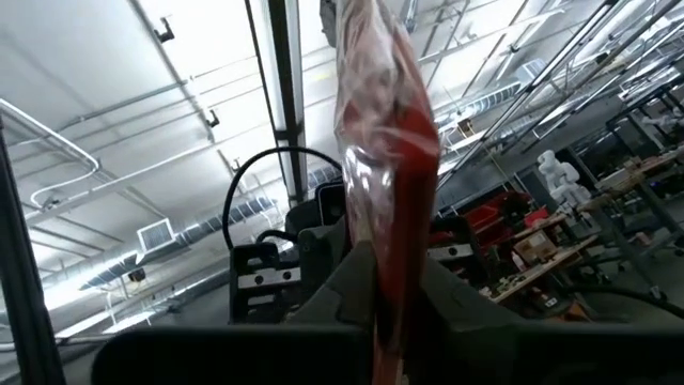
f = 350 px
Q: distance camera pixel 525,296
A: Depth: 113.1 inches.
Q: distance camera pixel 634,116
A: Depth: 176.2 inches.
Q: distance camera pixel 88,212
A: Depth: 119.0 inches.
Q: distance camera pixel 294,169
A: Depth: 103.7 inches.
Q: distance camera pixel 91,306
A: Depth: 152.0 inches.
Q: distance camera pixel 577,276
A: Depth: 130.5 inches.
